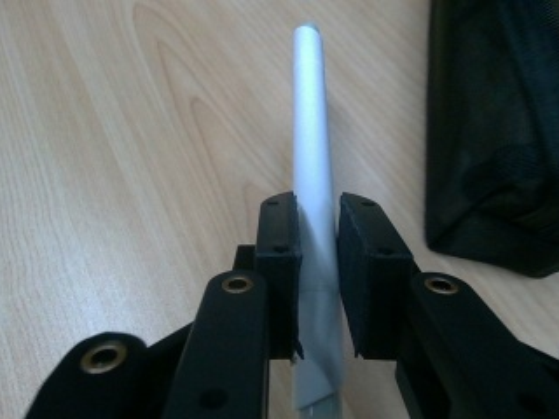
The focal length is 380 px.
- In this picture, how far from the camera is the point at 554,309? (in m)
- The depth is 0.145m.
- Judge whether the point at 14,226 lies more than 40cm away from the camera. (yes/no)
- no
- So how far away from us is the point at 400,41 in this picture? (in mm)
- 220mm or so.
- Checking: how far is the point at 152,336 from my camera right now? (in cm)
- About 13.8cm.
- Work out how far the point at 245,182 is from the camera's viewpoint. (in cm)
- The point at 245,182 sits about 17.0cm away.
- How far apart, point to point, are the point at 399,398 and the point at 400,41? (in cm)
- Approximately 18.9cm.
